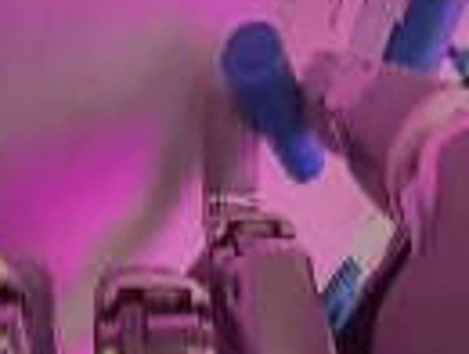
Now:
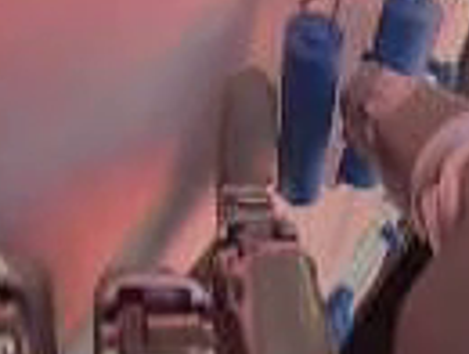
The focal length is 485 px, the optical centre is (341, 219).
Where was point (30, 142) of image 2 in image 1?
[93, 61]
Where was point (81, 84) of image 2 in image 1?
[142, 15]
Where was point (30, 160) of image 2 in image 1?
[91, 78]
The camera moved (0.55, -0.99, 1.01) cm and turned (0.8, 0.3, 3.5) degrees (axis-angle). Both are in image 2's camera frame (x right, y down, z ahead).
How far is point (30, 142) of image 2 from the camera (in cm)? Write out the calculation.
Same point in image 1: (93, 61)
Lens distortion: too large to triangulate
Depth ≈ 7.8 cm
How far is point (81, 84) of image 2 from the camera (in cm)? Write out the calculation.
Same point in image 1: (142, 15)
Lens distortion: too large to triangulate
Depth ≈ 8.4 cm
